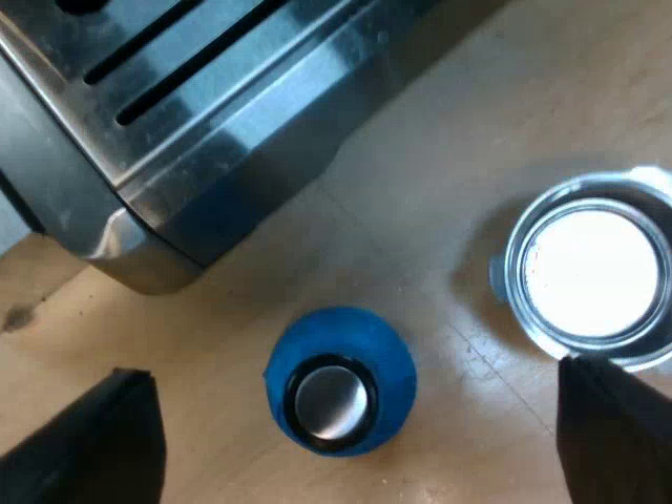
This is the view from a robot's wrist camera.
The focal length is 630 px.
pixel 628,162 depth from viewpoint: 9.1in
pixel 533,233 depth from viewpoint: 8.0in
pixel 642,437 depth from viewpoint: 3.6in
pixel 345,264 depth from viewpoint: 9.0in
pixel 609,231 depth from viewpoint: 8.0in
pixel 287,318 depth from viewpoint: 9.0in
